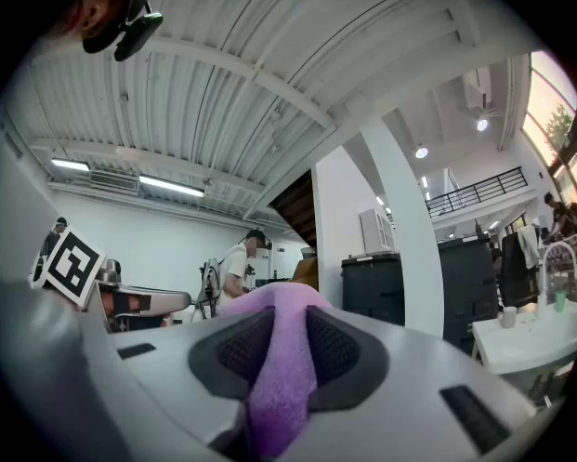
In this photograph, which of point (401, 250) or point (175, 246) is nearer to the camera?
point (401, 250)

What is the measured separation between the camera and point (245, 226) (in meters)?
3.94

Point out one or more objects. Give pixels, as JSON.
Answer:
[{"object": "cloth", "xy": [284, 367]}]

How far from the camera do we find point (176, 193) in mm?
2871

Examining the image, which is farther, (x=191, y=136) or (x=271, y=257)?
(x=271, y=257)

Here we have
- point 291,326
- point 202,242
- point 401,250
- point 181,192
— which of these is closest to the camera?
point 291,326

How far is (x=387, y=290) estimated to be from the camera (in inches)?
35.00

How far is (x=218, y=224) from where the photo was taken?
376.6 cm

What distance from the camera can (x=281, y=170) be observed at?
2166 mm

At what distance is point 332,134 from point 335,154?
1258 mm

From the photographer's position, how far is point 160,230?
2.79 meters

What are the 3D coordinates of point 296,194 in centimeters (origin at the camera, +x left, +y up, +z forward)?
(-16.3, 70.8, 270.3)

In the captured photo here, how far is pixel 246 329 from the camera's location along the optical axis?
0.226ft

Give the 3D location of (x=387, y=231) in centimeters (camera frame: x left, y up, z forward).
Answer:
(-184.0, 1.6, 229.7)

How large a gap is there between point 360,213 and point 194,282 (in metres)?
3.96

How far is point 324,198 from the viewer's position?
1.74 metres

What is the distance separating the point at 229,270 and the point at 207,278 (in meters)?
0.20

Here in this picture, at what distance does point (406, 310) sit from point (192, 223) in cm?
427.9
